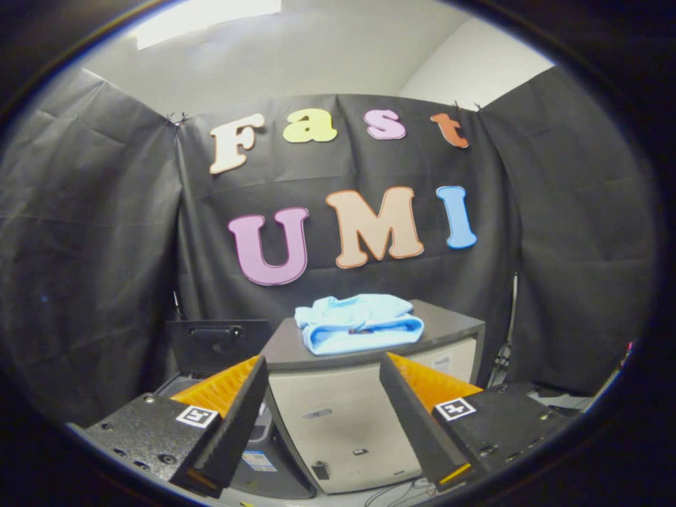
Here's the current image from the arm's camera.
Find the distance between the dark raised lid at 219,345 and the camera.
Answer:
58.4 centimeters
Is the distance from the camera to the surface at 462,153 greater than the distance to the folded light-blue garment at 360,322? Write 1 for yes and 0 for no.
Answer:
1
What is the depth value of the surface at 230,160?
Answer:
84.1 centimeters
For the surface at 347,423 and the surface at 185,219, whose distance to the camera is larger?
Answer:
the surface at 185,219
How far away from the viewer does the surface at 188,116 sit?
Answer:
87.0 centimeters
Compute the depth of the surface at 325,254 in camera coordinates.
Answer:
84.4 centimeters
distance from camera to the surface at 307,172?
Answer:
84.9 centimeters
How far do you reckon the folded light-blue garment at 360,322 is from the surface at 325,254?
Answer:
50.3 centimeters
